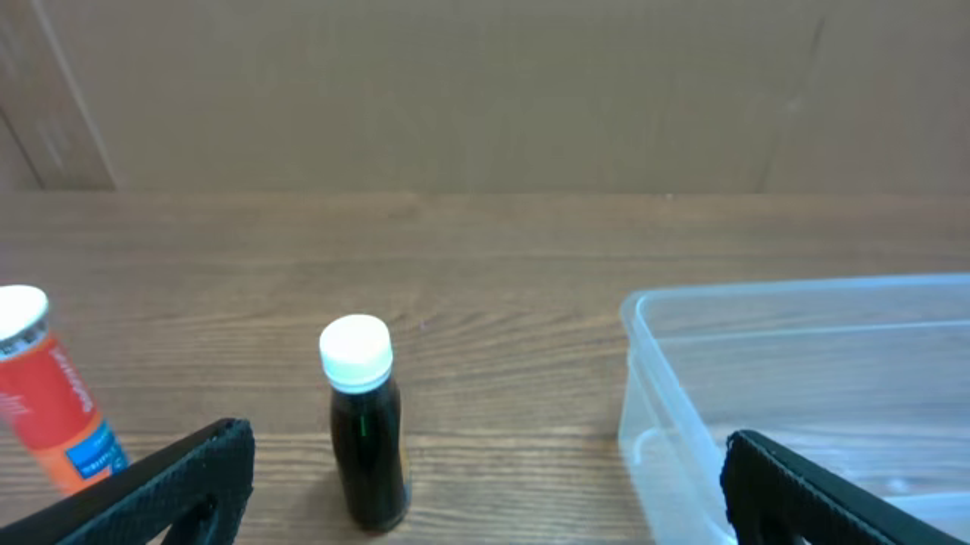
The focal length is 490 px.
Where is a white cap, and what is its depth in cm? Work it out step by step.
Location: (355, 338)
Endpoints: (322, 354), (391, 354)
Span in pixels = 391 − 322 = 69 px
Actual span ≈ 2.8 cm
Distance from the camera = focal length × actual span ÷ span in pixels = 490 × 2.8 ÷ 69 = 19.9 cm
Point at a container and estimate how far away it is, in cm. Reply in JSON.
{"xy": [820, 362], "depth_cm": 30.0}
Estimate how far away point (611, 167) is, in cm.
60.0
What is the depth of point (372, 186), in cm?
60.6
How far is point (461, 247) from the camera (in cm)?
49.9
